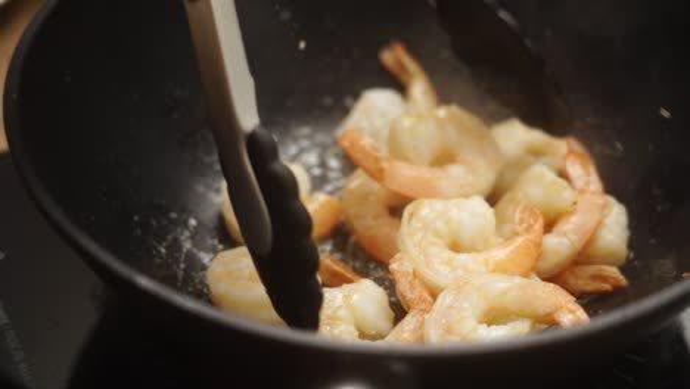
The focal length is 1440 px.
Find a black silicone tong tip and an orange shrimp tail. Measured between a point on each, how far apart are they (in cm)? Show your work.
Black silicone tong tip: pixel (288, 237), depth: about 50.0 cm
Orange shrimp tail: pixel (590, 279), depth: about 60.2 cm
Offset in the image plane: about 12.4 cm
Depth offset = 60.2 - 50.0 = 10.2 cm
Distance = sqrt(offset in the image plane^2 + depth offset^2) = sqrt(12.4^2 + 10.2^2) = 16.1 cm
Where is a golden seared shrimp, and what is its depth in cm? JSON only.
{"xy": [429, 155], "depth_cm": 63.9}
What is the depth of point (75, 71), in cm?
59.1
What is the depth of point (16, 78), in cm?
53.8
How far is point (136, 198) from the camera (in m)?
0.624
